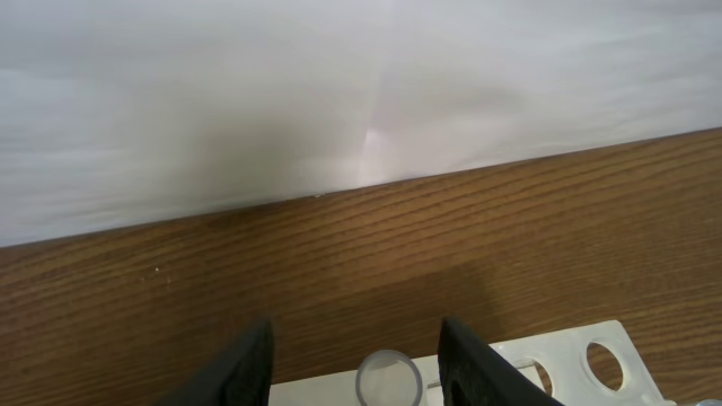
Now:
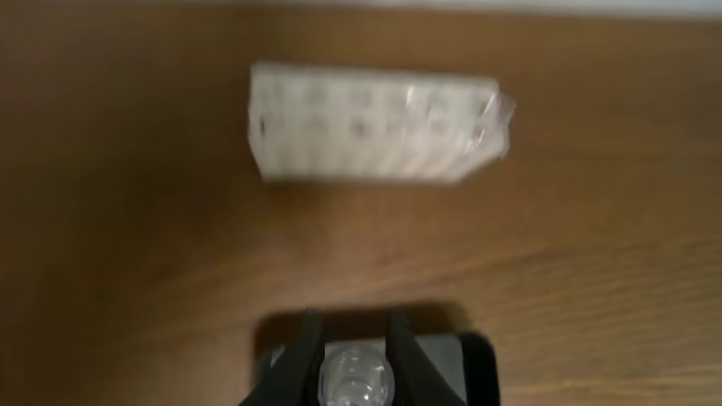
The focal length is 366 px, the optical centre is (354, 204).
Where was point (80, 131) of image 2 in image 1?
out of view
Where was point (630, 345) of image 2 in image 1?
out of view
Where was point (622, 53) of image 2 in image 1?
[682, 172]
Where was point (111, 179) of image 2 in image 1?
out of view
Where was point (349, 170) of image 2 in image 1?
out of view
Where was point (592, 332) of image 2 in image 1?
out of view
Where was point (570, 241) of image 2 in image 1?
out of view
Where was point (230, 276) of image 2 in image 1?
out of view
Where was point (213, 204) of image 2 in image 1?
out of view
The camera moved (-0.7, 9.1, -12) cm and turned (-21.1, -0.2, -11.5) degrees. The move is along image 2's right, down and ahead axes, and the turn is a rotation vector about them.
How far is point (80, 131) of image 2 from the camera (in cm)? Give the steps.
In image 1: out of view, so can't triangulate
Depth ≈ 31.9 cm
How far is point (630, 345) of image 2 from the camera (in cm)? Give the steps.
In image 1: out of view, so can't triangulate
Depth ≈ 34.7 cm
